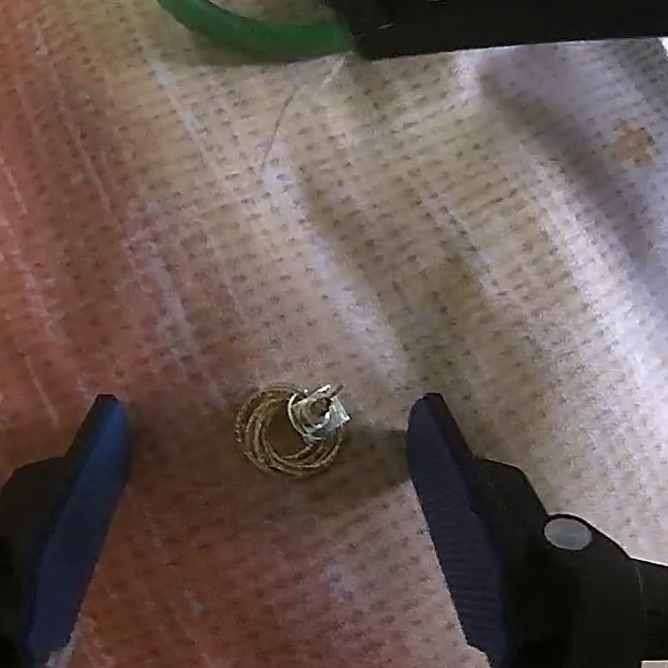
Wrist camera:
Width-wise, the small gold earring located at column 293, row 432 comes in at 2 cm.
